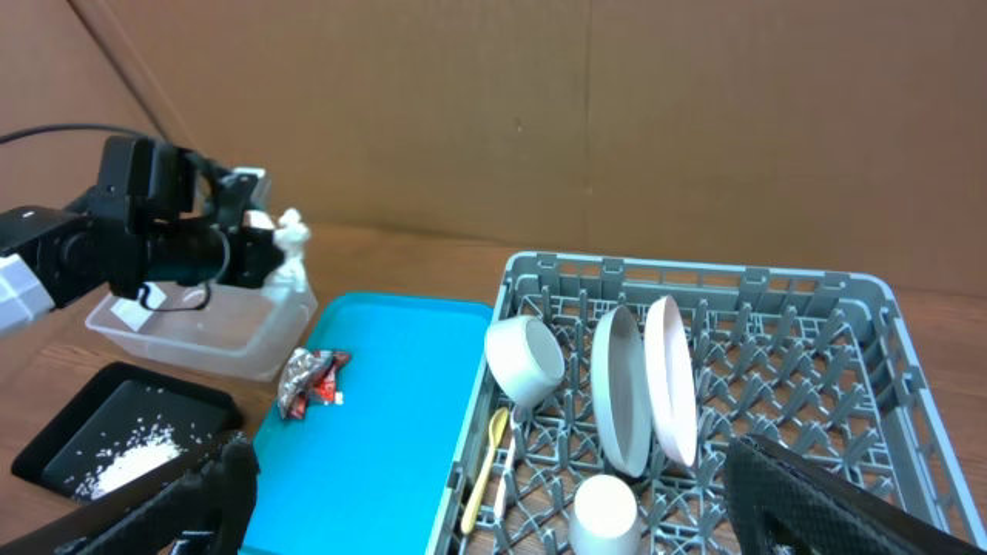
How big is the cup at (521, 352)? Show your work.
Physical size ≈ 10.3 cm
Edges: (506, 320), (544, 397)
Apparent size = √((544 - 506)² + (397 - 320)²) = 86 px
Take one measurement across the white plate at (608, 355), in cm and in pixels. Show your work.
Physical size ≈ 16.6 cm
Edges: (611, 311), (628, 473)
Apparent size = √((628 - 611)² + (473 - 311)²) = 163 px
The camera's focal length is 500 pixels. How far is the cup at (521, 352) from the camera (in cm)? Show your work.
Distance from the camera = focal length · physical size / apparent size = 500 · 10.3 / 86 = 59.9 cm
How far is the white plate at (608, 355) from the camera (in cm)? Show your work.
Distance from the camera = focal length · physical size / apparent size = 500 · 16.6 / 163 = 50.9 cm
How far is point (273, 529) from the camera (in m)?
0.616
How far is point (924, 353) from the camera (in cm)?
65.5
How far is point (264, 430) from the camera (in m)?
0.710
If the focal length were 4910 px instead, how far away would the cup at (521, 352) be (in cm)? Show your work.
Distance from the camera = focal length · physical size / apparent size = 4910 · 10.3 / 86 = 588.1 cm
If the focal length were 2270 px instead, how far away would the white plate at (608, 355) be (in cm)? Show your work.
Distance from the camera = focal length · physical size / apparent size = 2270 · 16.6 / 163 = 231.2 cm
